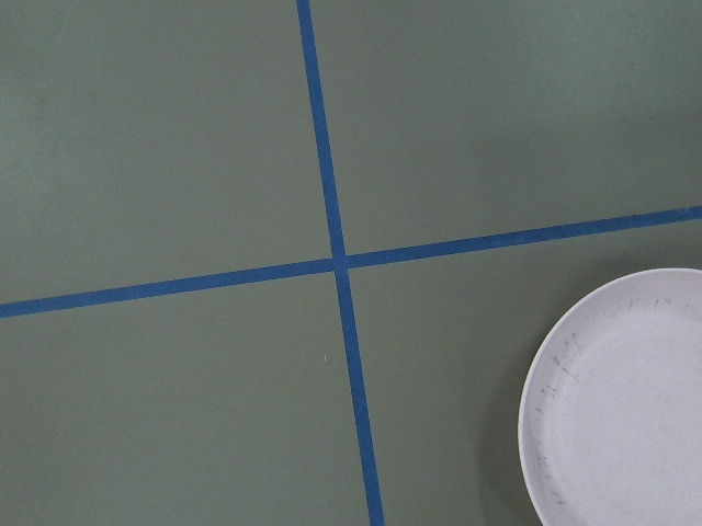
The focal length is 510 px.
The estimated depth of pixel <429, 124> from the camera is 39 centimetres.
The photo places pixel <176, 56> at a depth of 40 centimetres.
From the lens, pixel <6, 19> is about 40 centimetres away.
